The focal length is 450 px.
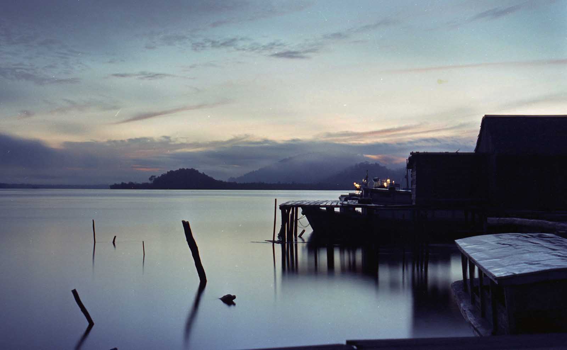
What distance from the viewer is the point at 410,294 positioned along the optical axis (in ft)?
71.1

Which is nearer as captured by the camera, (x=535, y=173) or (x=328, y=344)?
(x=328, y=344)

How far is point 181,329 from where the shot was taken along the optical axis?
666 inches

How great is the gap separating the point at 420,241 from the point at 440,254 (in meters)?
3.44

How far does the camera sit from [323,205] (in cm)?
3497

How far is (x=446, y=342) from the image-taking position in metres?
7.01

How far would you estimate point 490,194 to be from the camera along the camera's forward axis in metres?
26.5

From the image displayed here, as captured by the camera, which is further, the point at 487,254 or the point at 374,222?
the point at 374,222

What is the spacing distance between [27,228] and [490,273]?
2475 inches

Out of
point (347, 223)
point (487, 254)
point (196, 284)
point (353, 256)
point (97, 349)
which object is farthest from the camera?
point (347, 223)

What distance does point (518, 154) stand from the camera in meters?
25.6

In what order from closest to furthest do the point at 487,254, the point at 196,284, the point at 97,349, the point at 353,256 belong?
the point at 487,254 → the point at 97,349 → the point at 196,284 → the point at 353,256

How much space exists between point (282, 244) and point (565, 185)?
21.6 m

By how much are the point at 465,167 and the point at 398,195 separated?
15638 mm

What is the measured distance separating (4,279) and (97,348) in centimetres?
1530

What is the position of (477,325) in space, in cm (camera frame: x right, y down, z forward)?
(421, 327, 972)

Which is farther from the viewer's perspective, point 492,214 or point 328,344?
point 492,214

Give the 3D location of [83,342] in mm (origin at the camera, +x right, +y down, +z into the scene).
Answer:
(-6883, 5773, 15367)

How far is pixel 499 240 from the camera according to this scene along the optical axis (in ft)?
35.0

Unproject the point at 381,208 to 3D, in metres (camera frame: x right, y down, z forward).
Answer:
(6.55, 2.25, 29.97)

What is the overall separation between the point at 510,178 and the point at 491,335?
20492mm

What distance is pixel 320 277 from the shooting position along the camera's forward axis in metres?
25.6

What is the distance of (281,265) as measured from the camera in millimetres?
30062
